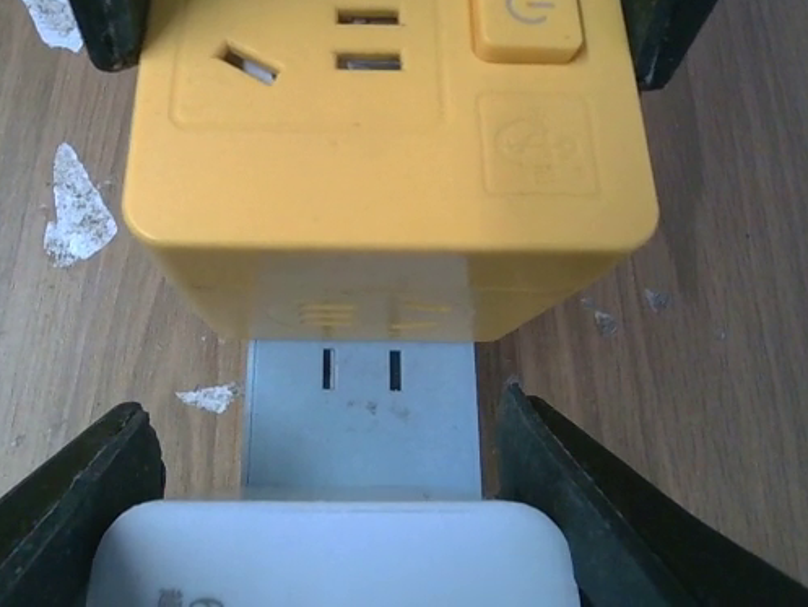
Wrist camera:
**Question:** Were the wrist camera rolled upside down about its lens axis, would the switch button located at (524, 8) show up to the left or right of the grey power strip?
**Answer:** left

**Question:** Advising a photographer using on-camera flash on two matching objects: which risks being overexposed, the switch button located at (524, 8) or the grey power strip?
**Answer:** the switch button

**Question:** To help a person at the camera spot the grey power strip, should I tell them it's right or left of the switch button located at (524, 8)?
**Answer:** left

